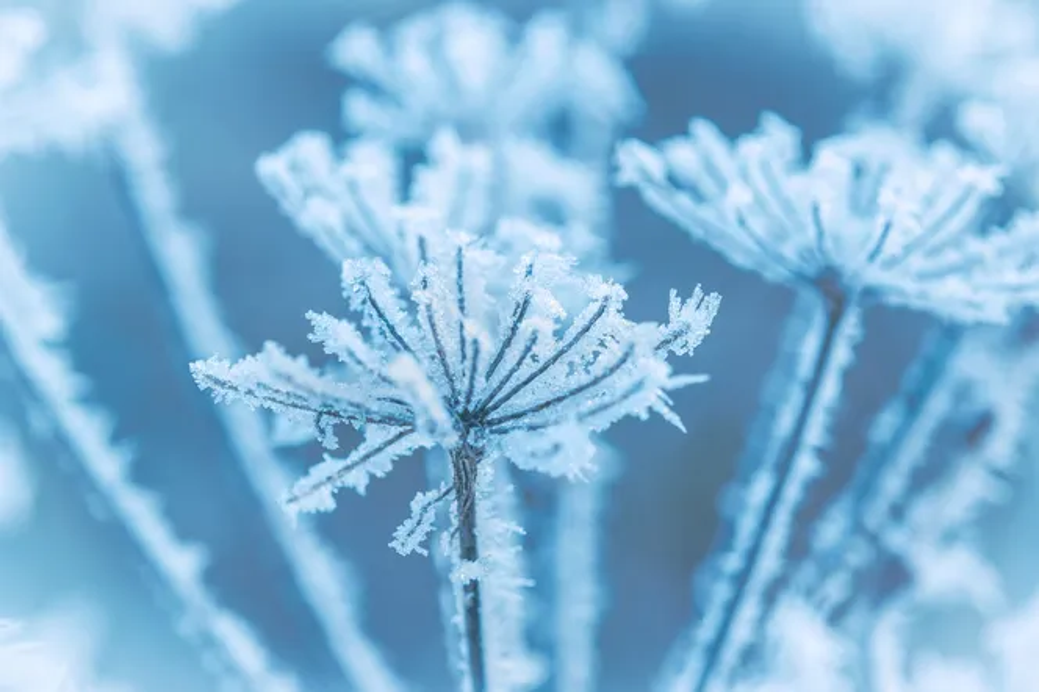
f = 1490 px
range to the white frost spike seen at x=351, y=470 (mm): 163
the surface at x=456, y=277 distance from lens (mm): 164
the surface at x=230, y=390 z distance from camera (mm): 161
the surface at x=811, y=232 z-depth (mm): 188
